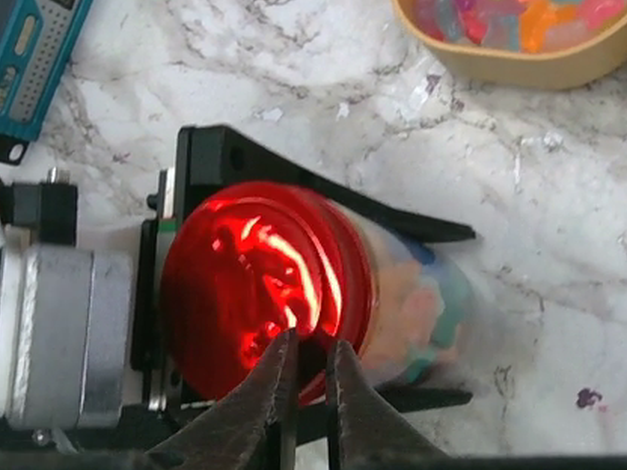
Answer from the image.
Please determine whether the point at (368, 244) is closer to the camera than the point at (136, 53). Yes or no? yes
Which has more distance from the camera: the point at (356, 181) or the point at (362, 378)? the point at (356, 181)
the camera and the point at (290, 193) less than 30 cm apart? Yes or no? yes
